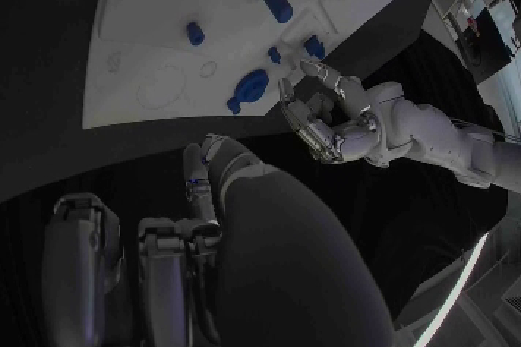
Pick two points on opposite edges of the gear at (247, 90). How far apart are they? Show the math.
Actual size ~ 7.5 cm
Edges: (229, 105), (267, 76)
Size in pixels = sqrt((267 - 229)**2 + (105 - 76)**2) = 48 px
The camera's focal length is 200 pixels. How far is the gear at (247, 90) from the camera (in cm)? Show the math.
Distance = focal length * actual size / size in pixels = 200 * 7.5 / 48 = 31.2 cm
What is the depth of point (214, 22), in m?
0.153
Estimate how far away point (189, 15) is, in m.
0.133
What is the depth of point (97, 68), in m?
0.135
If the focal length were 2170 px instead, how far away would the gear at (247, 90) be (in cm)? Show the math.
Distance = focal length * actual size / size in pixels = 2170 * 7.5 / 48 = 339.1 cm
